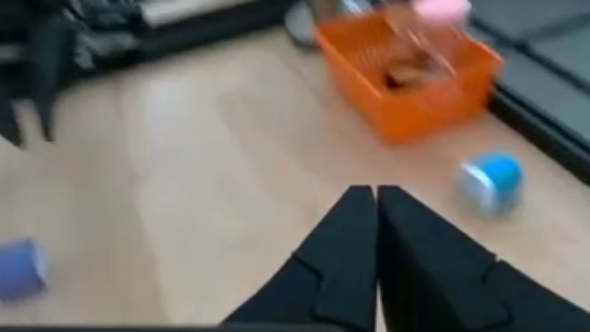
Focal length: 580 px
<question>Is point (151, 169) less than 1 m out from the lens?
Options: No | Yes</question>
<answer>Yes</answer>
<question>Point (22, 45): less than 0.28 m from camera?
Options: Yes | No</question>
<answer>No</answer>
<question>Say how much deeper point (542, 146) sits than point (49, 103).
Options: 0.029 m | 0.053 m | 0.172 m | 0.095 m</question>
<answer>0.095 m</answer>
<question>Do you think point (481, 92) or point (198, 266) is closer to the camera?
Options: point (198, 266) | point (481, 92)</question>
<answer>point (198, 266)</answer>
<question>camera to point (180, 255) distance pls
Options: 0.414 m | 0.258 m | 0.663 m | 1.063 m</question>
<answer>0.414 m</answer>
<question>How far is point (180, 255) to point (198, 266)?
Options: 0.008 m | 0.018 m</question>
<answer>0.018 m</answer>
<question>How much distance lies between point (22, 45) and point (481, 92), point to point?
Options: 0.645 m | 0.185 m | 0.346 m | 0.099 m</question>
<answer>0.346 m</answer>
